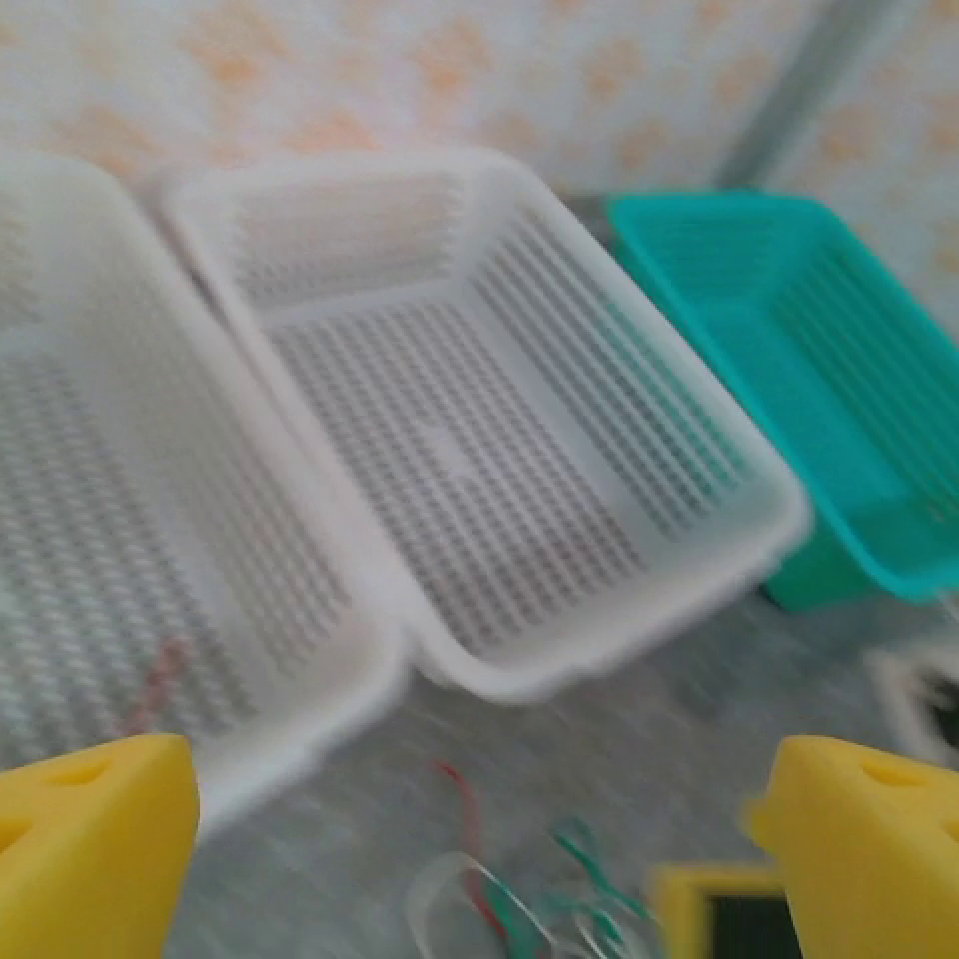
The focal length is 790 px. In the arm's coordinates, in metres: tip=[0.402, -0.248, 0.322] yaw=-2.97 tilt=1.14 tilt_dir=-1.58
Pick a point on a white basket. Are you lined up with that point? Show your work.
White basket: at (574, 494)
Where the gripper would land if lowered vertically: below the picture
Error right in the picture ~ 0.177 m
Error up in the picture ~ 0.289 m
Picture right, in the arm's axes = (cos(yaw), sin(yaw)) = (cos(-2.97), sin(-2.97)) = (-0.985, -0.171)
Picture up, in the arm's axes = (-sin(yaw), cos(yaw)) = (0.171, -0.985)
Move = error right * picture right + error up * picture up = 0.177 * (-0.985, -0.171) + 0.289 * (0.171, -0.985) = (-0.125, -0.315) m
New position = tip + move = (0.402, -0.248) + (-0.125, -0.315) = (0.277, -0.563) m
Length of the move = sqrt((-0.125)**2 + (-0.315)**2) = 0.339 m
Lined up (within 0.02 m)? 0.339 >= 0.02, so no
